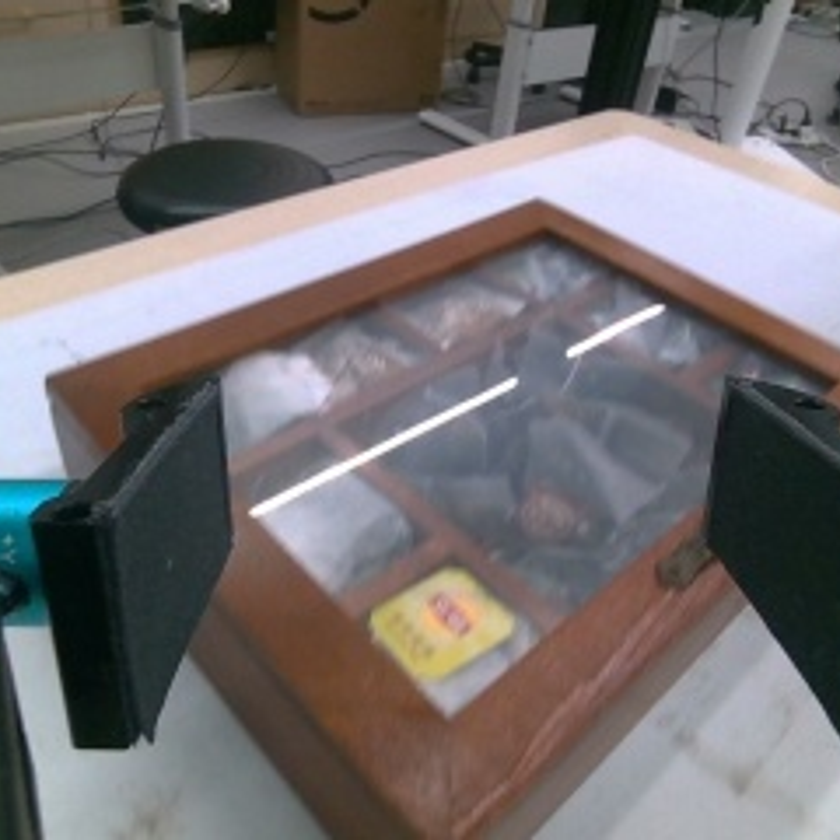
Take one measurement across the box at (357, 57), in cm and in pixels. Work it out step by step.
Physical span ≈ 56.1 cm
Edges: (278, 57), (442, 57)
Apparent span = 442 - 278 = 164 px
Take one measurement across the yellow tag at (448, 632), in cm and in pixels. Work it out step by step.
Physical span ≈ 2.5 cm
Edges: (417, 585), (467, 661)
Apparent span = √((467 - 417)² + (661 - 585)²) = 91 px
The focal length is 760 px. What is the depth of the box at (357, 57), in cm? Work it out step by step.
Distance = focal length × physical span / apparent span = 760 × 56.1 / 164 = 260.0 cm
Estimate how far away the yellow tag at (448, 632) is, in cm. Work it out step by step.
Distance = focal length × physical span / apparent span = 760 × 2.5 / 91 = 20.9 cm
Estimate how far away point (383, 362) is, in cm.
28.8
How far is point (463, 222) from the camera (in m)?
0.510
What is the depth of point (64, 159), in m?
2.149
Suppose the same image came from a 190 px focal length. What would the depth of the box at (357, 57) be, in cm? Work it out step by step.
Distance = focal length × physical span / apparent span = 190 × 56.1 / 164 = 65.0 cm
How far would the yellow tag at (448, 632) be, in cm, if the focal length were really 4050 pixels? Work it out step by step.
Distance = focal length × physical span / apparent span = 4050 × 2.5 / 91 = 111.3 cm
